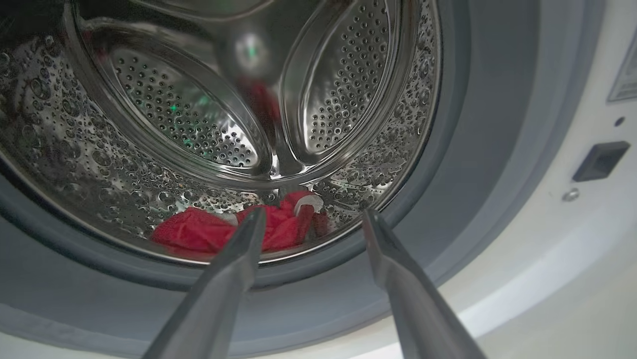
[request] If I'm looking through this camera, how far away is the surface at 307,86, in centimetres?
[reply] I'd say 42.9cm.
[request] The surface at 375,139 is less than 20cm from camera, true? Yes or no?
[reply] no
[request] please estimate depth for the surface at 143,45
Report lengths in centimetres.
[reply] It's roughly 37.1cm from the lens.
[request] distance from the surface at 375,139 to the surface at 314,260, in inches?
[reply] My estimate is 10.9in.
